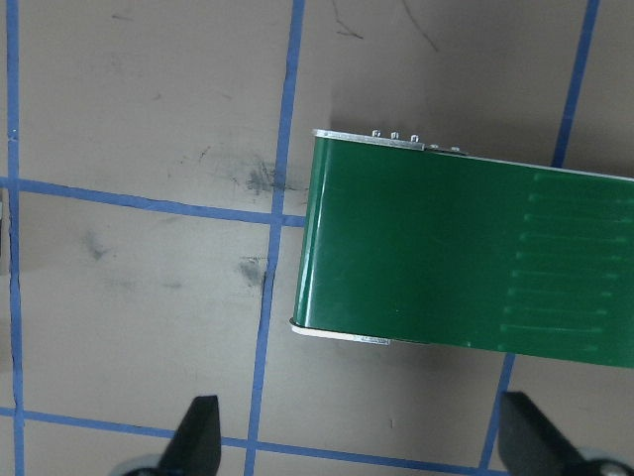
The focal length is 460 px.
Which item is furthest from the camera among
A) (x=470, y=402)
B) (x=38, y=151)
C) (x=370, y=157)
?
(x=470, y=402)

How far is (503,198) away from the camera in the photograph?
34.6 cm

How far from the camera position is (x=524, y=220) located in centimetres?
34.9

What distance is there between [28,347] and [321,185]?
0.345 metres

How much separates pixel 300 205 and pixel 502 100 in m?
0.198

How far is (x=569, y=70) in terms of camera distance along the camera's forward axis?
0.390 meters

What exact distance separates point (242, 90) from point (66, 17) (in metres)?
0.160

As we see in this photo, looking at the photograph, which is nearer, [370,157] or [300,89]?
[370,157]

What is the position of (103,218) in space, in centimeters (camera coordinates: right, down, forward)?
(-20.2, -1.7, 42.5)

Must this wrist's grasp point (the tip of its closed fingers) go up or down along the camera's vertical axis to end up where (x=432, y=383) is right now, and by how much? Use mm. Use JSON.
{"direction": "down", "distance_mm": 86}

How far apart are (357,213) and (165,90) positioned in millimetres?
202

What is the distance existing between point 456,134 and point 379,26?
0.369ft

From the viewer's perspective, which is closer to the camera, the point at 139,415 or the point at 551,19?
the point at 551,19

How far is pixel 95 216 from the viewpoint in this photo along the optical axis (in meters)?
0.425

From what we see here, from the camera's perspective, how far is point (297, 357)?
451 millimetres

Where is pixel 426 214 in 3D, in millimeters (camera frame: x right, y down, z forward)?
(80, -17, 349)

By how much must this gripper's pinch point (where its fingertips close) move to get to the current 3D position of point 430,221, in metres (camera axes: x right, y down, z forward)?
(0.071, -0.070, 0.190)

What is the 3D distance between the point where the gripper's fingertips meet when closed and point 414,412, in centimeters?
33.4

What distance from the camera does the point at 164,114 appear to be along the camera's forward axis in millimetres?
404

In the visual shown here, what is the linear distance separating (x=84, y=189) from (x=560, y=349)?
1.417 ft

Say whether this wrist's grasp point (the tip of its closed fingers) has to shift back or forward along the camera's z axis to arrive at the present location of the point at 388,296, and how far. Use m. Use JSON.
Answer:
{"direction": "forward", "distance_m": 0.200}

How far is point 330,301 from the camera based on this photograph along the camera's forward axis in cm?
36.1

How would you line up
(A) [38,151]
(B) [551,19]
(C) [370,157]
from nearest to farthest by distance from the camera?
(C) [370,157] < (B) [551,19] < (A) [38,151]

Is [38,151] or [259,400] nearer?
[38,151]

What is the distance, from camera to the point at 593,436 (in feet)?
1.524

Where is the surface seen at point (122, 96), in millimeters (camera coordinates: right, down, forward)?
(-174, -123, 401)

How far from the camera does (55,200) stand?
16.61 inches
